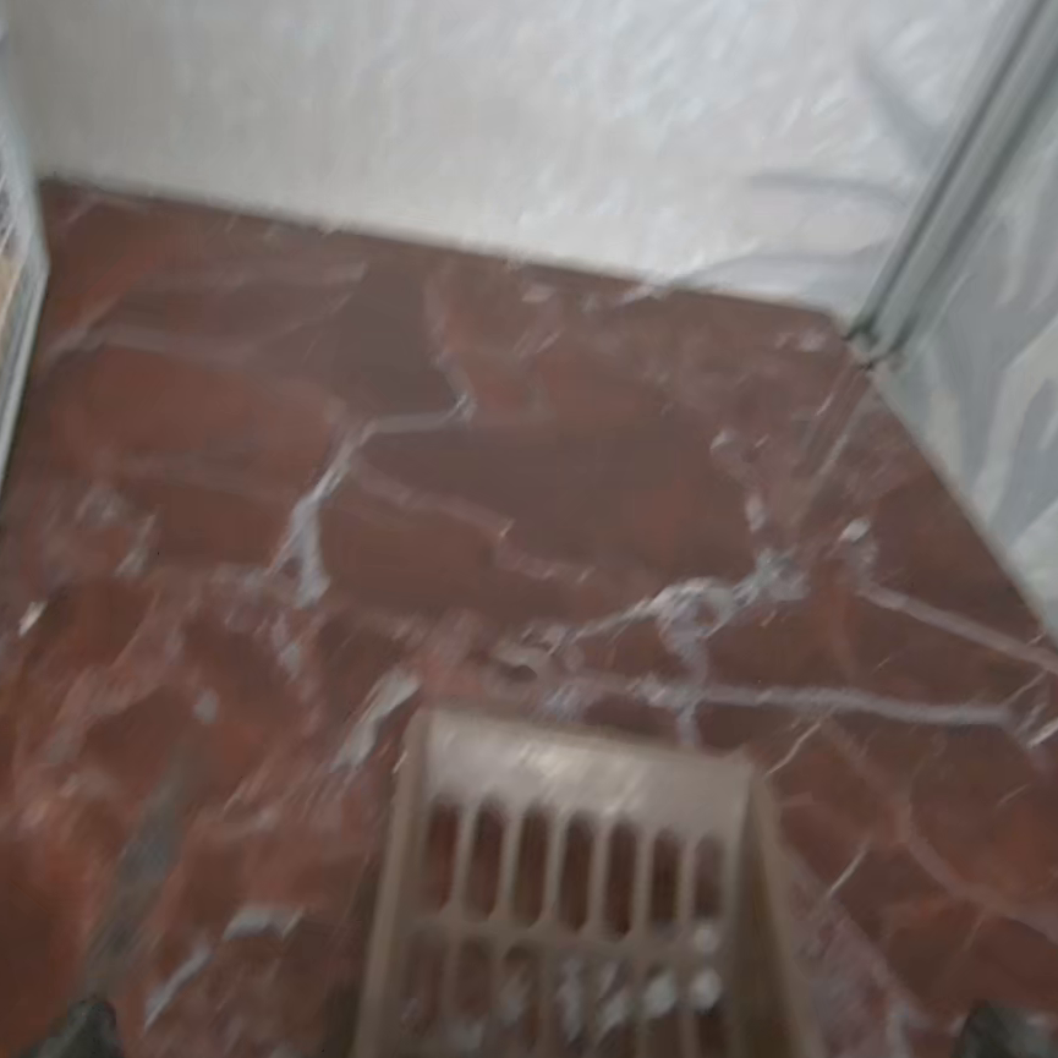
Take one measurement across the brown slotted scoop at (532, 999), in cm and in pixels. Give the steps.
Actual size ≈ 8.8 cm
Edges: (360, 999), (804, 999)
Size in pixels = 804 − 360 = 444 px
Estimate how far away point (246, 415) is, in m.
0.29
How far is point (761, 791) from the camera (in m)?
0.20
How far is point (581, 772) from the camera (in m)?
0.20
